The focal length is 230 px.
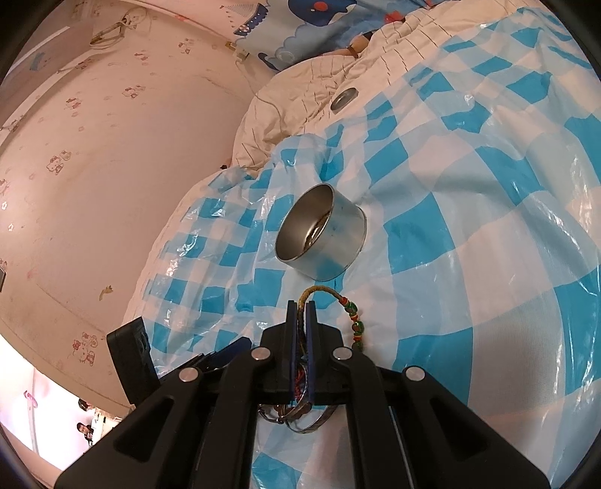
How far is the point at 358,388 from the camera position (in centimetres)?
6.1

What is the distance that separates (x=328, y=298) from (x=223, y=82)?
133.8 centimetres

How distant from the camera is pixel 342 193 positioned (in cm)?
28.3

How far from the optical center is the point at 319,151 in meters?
0.375

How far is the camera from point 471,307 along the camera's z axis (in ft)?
0.350

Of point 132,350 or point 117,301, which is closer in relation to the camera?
point 132,350

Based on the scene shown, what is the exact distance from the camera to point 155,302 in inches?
17.15

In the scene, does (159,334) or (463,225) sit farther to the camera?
(159,334)

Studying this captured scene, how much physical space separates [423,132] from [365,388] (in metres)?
0.232

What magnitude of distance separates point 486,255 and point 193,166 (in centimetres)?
101.9

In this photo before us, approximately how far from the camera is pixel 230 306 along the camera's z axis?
0.400 meters

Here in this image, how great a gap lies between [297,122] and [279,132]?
2.94 inches

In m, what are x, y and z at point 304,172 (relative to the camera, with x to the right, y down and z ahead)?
(0.003, -0.120, 0.333)

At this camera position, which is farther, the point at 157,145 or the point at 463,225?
the point at 157,145

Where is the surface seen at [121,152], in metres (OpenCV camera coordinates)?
(-0.748, -0.414, 0.675)

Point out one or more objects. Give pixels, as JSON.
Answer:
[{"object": "green cord bracelet", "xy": [353, 320]}]

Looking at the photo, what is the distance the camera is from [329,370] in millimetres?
74

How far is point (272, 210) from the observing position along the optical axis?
34.5 centimetres
